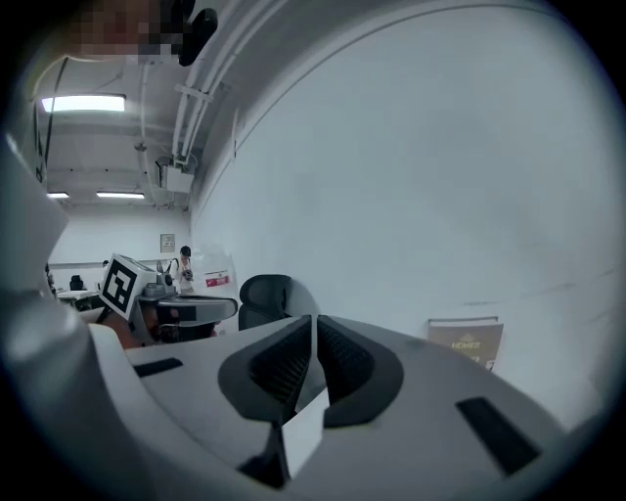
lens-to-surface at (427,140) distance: 26 cm.
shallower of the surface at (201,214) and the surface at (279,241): The surface at (279,241).
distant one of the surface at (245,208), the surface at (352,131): The surface at (245,208).
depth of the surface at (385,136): 33 cm.
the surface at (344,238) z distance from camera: 44 cm.
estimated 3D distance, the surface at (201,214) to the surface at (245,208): 195 cm.
